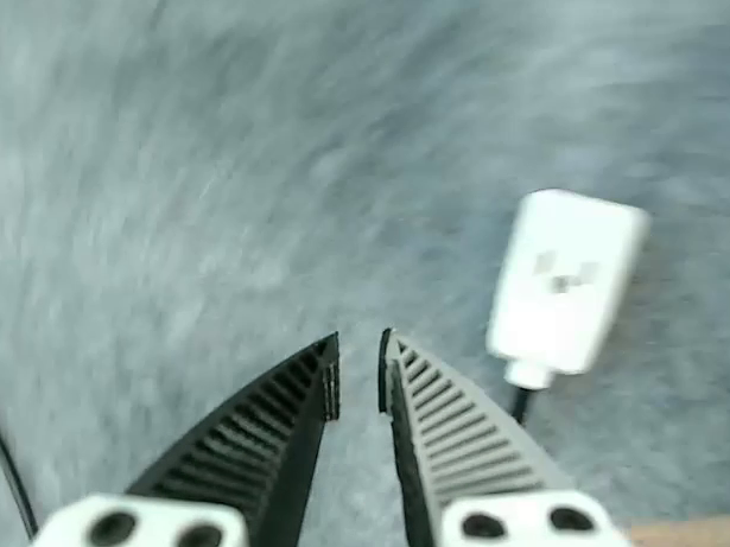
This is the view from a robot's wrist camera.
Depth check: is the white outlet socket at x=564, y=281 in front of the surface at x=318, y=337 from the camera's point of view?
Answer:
yes
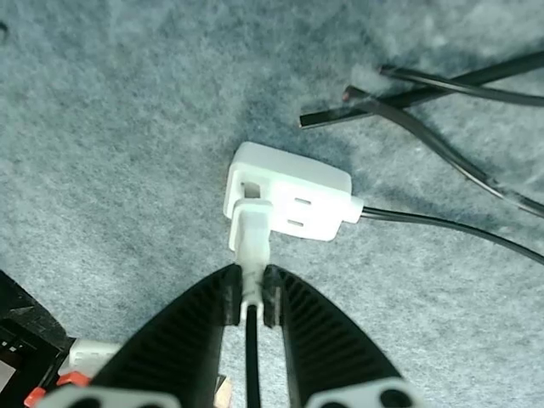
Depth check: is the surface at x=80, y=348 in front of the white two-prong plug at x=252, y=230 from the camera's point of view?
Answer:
no
